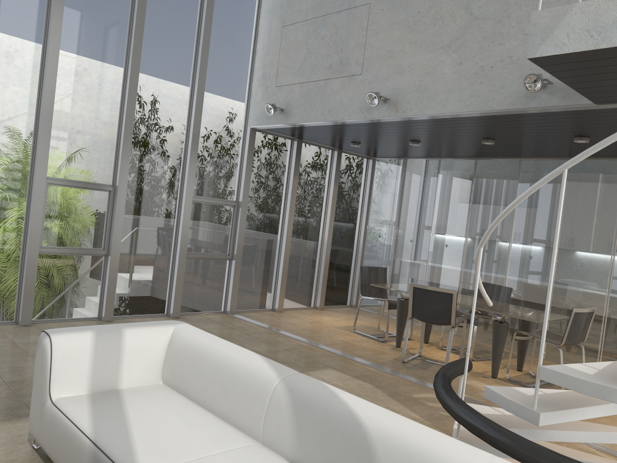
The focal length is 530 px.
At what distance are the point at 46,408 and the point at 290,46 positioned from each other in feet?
18.0

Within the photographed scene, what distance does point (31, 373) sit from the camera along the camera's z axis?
14.3 feet

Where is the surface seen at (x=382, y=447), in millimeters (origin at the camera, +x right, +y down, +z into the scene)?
(303, 878, 2179)

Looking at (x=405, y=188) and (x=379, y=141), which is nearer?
(x=379, y=141)

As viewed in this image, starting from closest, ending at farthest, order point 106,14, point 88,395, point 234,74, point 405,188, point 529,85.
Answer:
point 88,395 < point 529,85 < point 106,14 < point 234,74 < point 405,188

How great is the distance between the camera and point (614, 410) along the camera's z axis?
103 inches

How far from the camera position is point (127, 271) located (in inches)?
262

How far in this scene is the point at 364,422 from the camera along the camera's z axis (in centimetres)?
229

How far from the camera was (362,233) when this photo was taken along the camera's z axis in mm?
9538

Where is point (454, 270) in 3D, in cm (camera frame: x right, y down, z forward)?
(223, 60, 817)

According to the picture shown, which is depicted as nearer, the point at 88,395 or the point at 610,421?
the point at 88,395

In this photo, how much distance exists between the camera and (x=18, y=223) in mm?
5739

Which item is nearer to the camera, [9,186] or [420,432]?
[420,432]

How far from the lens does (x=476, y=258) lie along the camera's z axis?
10.1 ft

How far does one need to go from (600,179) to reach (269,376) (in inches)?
228

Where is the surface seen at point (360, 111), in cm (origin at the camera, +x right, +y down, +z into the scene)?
(59, -136, 610)

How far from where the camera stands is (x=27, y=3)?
5585 mm

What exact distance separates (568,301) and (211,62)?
223 inches

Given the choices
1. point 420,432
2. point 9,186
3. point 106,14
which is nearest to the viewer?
point 420,432

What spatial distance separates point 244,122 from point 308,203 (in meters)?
1.76

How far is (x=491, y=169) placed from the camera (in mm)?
7854

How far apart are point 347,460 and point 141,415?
1180mm

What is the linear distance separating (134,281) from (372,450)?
5.15 metres
